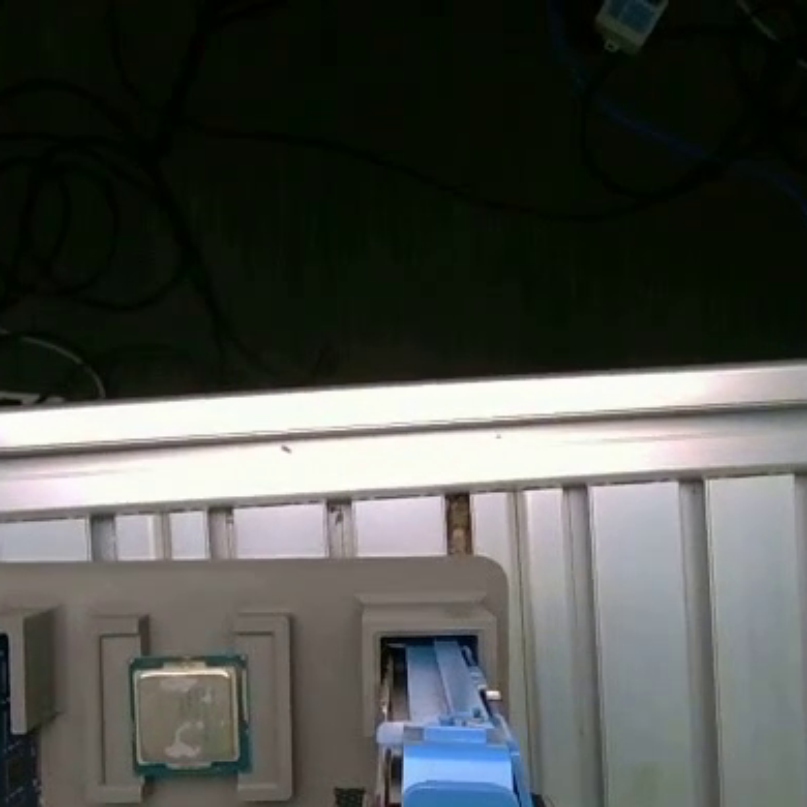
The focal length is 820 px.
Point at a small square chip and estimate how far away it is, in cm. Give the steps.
Pixel: (189, 702)
Edge pixels: (187, 659), (191, 773)
Size in pixels = √((191 - 187)² + (773 - 659)²) = 114 px
True size ≈ 3.7 cm
Distance from the camera = focal length × true size / size in pixels = 820 × 3.7 / 114 = 26.6 cm
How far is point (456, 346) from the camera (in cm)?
110.3
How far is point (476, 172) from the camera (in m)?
1.097
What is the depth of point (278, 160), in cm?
109.2
